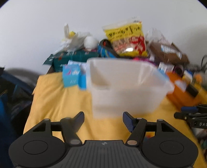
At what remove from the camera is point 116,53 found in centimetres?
52.0

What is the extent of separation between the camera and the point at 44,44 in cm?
54.9

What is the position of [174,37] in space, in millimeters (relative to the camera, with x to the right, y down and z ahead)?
(660, -500, 595)

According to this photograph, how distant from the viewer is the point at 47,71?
0.69 meters

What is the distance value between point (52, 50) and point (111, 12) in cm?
49.6

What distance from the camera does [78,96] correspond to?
36.2cm

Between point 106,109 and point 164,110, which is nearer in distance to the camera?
point 106,109

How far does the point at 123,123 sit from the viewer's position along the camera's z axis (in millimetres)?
296

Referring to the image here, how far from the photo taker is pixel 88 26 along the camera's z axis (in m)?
0.54

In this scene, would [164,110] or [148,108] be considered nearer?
[148,108]

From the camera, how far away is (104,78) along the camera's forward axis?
1.268ft

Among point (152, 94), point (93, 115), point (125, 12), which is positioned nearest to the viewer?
point (152, 94)

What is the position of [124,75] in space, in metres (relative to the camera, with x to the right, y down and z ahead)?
(0.090, -0.070, 0.392)

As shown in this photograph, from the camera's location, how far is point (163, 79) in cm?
29.9

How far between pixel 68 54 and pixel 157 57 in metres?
0.52

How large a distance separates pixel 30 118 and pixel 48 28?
23.37 inches

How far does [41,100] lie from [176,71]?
2.364 feet
